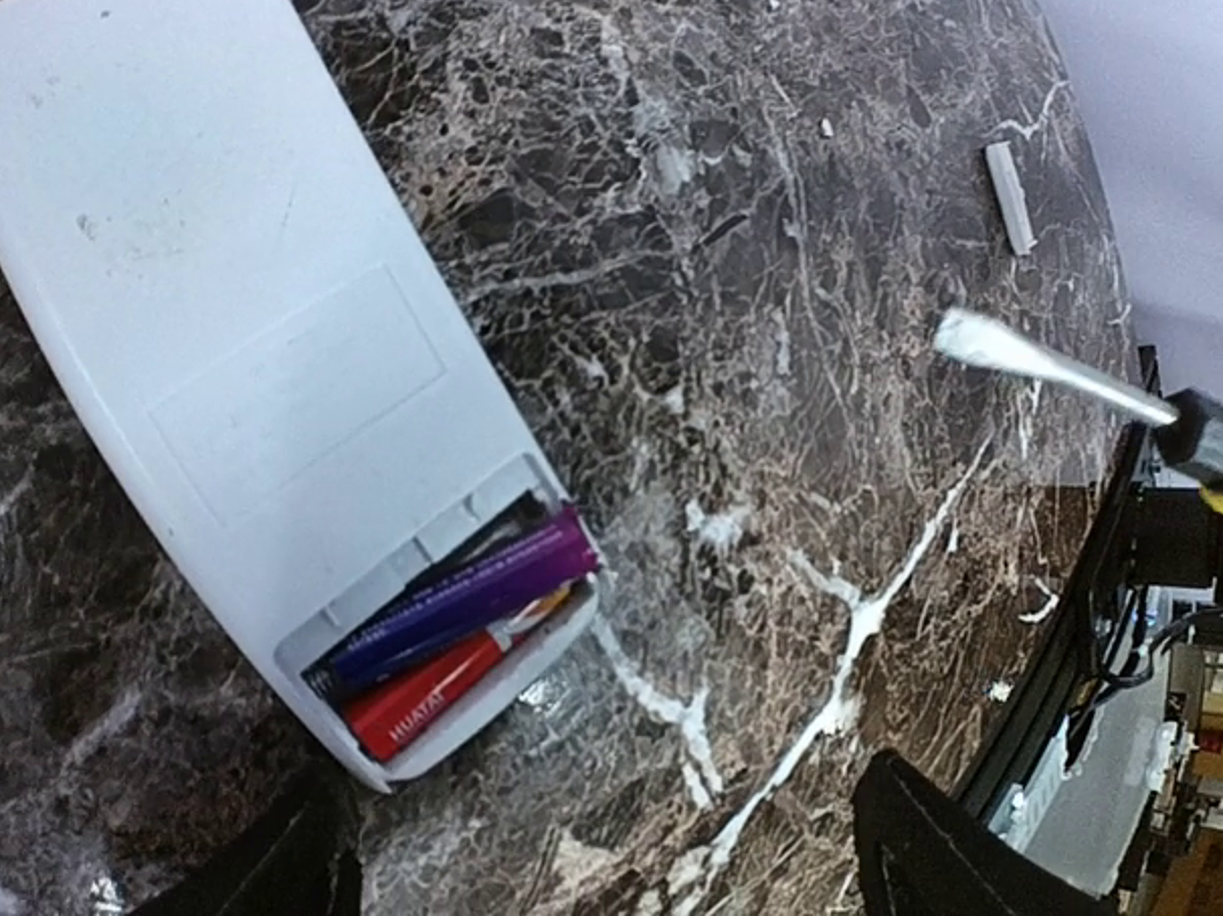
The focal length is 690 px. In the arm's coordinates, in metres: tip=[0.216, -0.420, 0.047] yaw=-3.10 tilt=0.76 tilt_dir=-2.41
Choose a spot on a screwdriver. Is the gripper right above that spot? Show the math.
Screwdriver: at (1197, 445)
Where the gripper would land: (504, 734)
Error right in the image: about 0.064 m
Error up in the image: about 0.050 m
Image right, in the arm's axes = (cos(yaw), sin(yaw)) = (cos(-3.10), sin(-3.10)) = (-0.999, -0.042)
Image up, in the arm's axes = (-sin(yaw), cos(yaw)) = (0.042, -0.999)
Move = error right * image right + error up * image up = 0.064 * (-0.999, -0.042) + 0.050 * (0.042, -0.999) = (-0.062, -0.053) m
Goal = tip + move = (0.216, -0.420) + (-0.062, -0.053) = (0.154, -0.473) m
Length of the move = sqrt((-0.062)^2 + (-0.053)^2) = 0.082 m
Lined up (within 0.02 m)? 0.082 >= 0.02, so no
